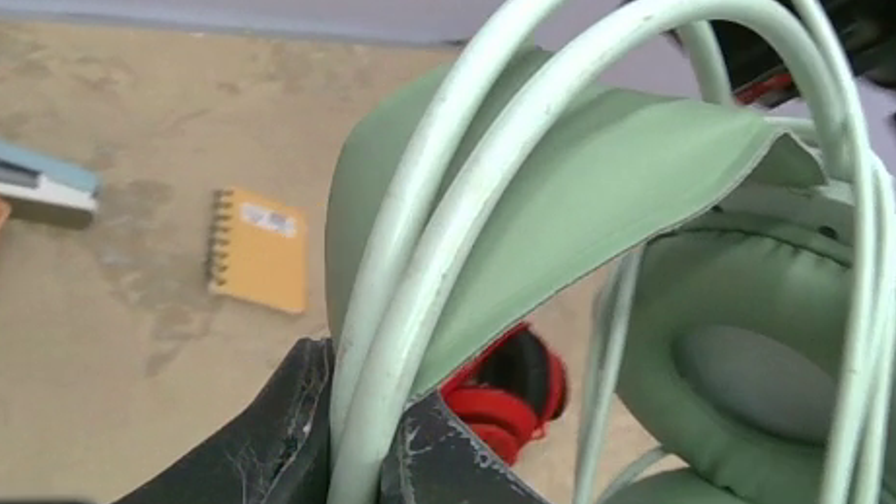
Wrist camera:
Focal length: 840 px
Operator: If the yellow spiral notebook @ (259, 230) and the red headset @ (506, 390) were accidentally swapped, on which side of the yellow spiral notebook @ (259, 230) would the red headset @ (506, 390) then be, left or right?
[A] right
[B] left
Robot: B
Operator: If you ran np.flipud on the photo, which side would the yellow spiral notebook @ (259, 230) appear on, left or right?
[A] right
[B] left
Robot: B
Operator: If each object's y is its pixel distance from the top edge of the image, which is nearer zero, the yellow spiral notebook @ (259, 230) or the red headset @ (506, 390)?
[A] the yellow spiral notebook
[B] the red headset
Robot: A
